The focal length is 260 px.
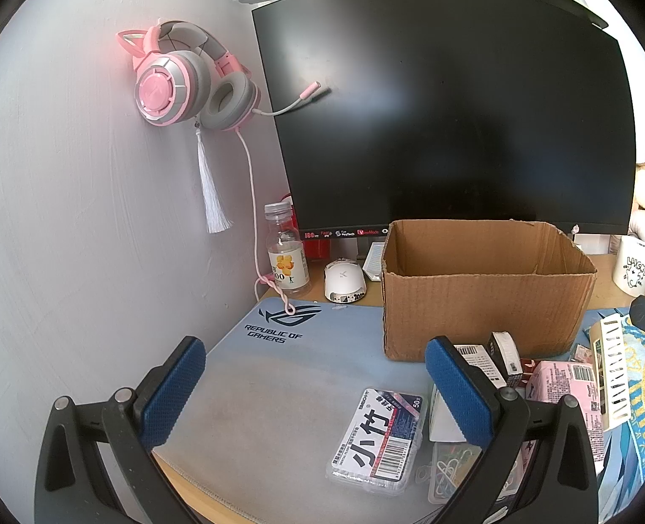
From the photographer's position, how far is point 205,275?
0.345 meters

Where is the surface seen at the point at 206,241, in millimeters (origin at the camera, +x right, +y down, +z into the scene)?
(-165, -29, 345)

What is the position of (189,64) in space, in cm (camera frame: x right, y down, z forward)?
(-14.0, -21.1, 19.0)

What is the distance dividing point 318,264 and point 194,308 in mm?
254

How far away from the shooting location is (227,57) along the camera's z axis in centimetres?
30.8

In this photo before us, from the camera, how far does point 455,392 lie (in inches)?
2.94

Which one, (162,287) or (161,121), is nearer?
(161,121)

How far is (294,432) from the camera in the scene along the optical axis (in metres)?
0.190

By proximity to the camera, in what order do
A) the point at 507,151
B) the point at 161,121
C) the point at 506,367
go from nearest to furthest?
the point at 506,367
the point at 161,121
the point at 507,151

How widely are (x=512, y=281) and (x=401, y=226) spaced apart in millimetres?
182

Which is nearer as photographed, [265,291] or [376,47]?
[376,47]

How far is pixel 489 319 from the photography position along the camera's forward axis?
0.188 m

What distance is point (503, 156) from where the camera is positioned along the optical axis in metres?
0.253

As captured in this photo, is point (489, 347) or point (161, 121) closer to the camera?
point (489, 347)

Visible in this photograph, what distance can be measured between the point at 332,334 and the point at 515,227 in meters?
0.283

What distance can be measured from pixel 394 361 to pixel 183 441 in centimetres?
23.0

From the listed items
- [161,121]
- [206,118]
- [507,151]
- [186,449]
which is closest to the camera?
[186,449]

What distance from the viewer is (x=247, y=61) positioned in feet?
1.200

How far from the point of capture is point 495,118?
0.761ft

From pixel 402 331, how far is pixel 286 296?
0.736 feet

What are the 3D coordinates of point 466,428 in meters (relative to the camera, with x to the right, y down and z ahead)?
(0.047, 0.053, 0.062)

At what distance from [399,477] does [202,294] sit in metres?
0.324

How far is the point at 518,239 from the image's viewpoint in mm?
281
